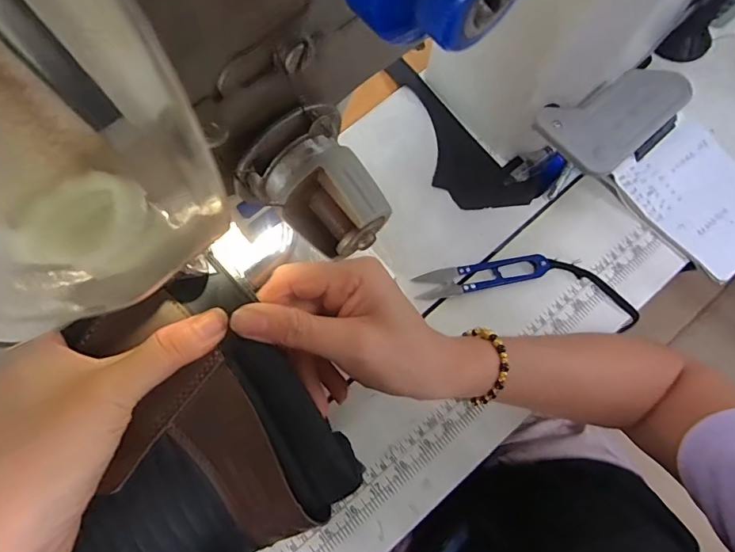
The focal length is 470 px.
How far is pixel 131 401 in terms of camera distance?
7.28 inches

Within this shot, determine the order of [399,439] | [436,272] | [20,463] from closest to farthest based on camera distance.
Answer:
[20,463], [399,439], [436,272]

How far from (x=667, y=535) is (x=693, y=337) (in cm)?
125.3

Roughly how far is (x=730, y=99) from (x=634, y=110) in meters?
0.229

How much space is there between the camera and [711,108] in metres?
0.507

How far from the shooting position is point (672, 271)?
40.8cm

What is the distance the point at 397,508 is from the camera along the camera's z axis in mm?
368

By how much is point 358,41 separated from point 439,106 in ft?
1.222

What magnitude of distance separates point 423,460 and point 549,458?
8.85 inches

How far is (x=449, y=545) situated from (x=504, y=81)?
40.5cm

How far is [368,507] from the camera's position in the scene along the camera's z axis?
0.370 metres

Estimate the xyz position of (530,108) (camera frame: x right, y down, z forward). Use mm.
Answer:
(129, -132, 369)

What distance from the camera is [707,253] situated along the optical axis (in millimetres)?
407

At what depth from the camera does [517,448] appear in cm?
54.4

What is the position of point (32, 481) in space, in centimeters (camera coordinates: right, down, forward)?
(-11.0, 6.7, 15.6)

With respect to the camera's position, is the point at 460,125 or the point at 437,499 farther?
the point at 460,125

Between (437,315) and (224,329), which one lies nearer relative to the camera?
(224,329)

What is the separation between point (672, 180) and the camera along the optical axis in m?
0.434

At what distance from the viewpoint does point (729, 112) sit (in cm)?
49.0

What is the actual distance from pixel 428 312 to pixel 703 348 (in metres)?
1.452

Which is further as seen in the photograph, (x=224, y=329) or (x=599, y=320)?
(x=599, y=320)

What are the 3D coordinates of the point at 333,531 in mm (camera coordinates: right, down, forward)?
(-27, 200, 368)

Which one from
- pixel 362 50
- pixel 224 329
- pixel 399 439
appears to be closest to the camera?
pixel 362 50
